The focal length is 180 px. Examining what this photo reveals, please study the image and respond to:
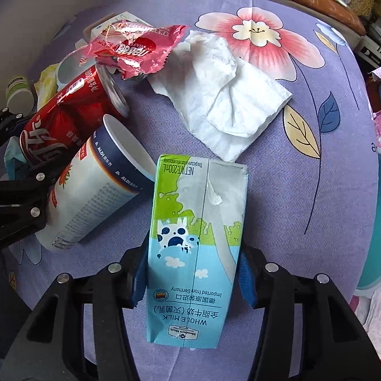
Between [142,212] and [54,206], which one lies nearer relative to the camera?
[54,206]

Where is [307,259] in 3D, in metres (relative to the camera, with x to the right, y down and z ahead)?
(0.095, 0.057, 0.116)

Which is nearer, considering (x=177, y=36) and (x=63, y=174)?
(x=63, y=174)

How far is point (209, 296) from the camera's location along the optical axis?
87mm

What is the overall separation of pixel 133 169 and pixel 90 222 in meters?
0.053

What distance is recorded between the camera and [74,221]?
101 mm

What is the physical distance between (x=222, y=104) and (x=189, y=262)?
115 millimetres

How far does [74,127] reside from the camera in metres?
0.109

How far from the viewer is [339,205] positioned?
116 millimetres

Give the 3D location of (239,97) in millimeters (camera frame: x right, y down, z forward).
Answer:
(40, -75, 128)

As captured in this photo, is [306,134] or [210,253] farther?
[306,134]

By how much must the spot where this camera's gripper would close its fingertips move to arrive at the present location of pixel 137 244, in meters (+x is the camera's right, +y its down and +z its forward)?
(-0.046, 0.008, 0.004)

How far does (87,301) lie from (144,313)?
0.284 ft

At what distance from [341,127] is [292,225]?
114mm

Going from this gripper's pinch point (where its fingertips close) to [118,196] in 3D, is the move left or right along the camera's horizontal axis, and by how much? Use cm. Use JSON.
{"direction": "left", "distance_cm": 4.7}

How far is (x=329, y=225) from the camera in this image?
0.116m

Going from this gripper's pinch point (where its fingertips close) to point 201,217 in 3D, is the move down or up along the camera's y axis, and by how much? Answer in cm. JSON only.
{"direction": "up", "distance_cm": 2.1}

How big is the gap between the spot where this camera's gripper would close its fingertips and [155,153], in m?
0.073

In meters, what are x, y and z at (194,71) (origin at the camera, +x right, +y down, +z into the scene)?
(0.003, -0.107, 0.136)

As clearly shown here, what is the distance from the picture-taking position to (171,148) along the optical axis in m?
0.139

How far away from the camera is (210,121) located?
13.1 cm

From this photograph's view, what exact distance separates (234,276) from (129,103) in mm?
165

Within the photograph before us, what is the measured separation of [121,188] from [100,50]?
143 mm

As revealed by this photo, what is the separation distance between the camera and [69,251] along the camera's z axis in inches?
5.52

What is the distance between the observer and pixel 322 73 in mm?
131
